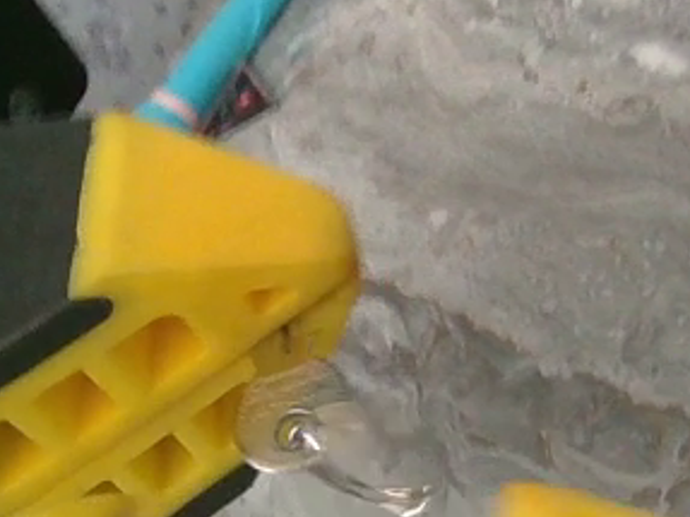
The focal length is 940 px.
sensor-to-spot at (x=13, y=284) distance: 101 millimetres
depth to the spot at (x=114, y=450): 104 millimetres
pixel of the teal pen: (x=239, y=37)
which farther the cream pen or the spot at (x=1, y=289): not in view
